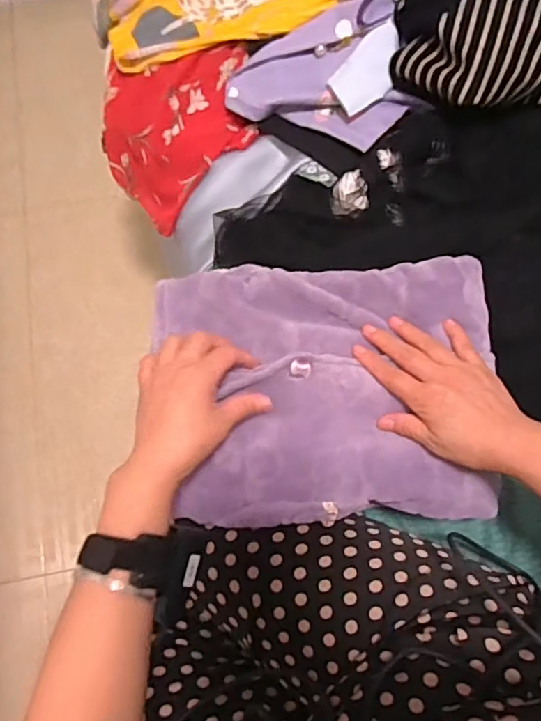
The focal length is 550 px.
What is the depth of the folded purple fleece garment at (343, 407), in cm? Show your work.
Edges: (153, 340), (489, 340)
Physical span ≈ 30.9 cm
Span in the image = 489 - 153 = 336 px
Distance from the camera = focal length · physical span / span in the image = 550 · 30.9 / 336 = 50.6 cm
